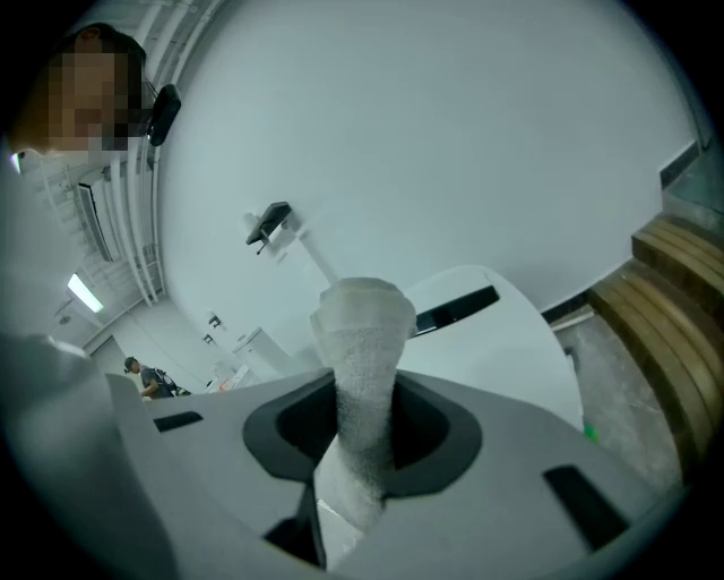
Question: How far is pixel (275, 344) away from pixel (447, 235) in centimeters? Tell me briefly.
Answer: The real-world distance between pixel (275, 344) and pixel (447, 235) is approximately 99.5 cm.

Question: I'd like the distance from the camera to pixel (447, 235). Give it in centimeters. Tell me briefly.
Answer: The camera sees pixel (447, 235) at a depth of 54.4 cm.

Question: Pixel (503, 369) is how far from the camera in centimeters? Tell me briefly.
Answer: Pixel (503, 369) is at a depth of 20.5 cm.

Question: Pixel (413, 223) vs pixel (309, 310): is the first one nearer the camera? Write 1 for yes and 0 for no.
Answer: 1

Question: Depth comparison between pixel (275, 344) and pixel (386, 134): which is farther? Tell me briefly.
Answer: Of the pair pixel (275, 344) and pixel (386, 134), the one farther out is pixel (275, 344).

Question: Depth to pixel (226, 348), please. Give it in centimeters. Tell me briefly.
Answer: From the lens, pixel (226, 348) is about 205.0 cm away.

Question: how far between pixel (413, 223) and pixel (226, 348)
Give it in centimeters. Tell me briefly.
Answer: As the crow flies, pixel (413, 223) to pixel (226, 348) is 287.1 cm.

